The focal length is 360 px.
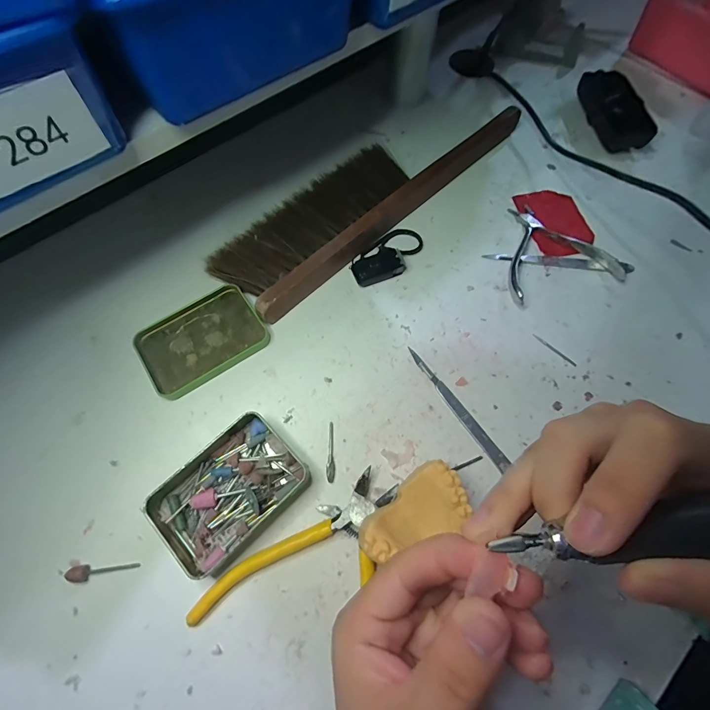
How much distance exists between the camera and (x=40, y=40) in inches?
5.82

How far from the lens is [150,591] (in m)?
0.24

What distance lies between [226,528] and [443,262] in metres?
0.29

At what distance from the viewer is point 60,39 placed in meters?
0.15

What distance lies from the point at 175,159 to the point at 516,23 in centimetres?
47.0

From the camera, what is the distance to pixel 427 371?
0.995 ft

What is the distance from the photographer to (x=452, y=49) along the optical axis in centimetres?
48.7

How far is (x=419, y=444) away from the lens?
27.8 centimetres

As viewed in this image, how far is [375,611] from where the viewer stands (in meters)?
0.16

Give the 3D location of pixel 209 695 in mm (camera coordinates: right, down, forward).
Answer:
(-88, 206, 220)

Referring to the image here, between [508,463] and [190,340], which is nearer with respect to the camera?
[508,463]

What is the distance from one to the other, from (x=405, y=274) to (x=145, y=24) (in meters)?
0.24

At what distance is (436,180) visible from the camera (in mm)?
369

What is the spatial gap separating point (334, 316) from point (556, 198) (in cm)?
26.3

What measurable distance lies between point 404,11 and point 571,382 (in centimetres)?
30.1

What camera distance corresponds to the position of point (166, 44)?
18.1 centimetres

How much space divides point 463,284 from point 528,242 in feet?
0.26

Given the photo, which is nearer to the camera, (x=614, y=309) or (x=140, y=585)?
(x=140, y=585)

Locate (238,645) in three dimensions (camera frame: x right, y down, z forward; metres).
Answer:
(-0.073, 0.183, 0.230)

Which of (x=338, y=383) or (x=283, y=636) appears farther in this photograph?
(x=338, y=383)

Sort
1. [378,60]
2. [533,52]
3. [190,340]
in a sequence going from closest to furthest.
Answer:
[190,340]
[378,60]
[533,52]

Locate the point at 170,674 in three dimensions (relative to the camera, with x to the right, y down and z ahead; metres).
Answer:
(-0.113, 0.196, 0.223)

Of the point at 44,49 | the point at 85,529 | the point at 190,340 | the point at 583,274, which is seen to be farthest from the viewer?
the point at 583,274
